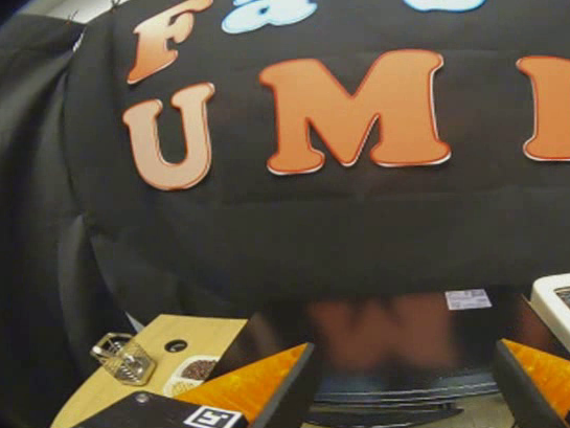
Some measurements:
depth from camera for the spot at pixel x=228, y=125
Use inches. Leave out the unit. 30.8
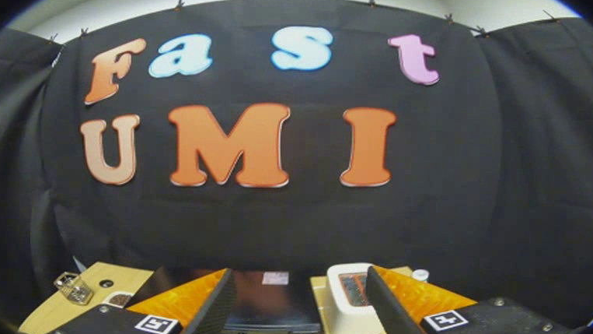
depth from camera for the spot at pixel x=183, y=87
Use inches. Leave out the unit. 29.4
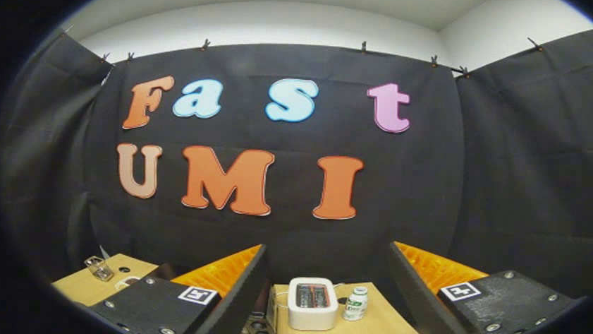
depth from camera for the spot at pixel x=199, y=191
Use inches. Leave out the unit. 33.7
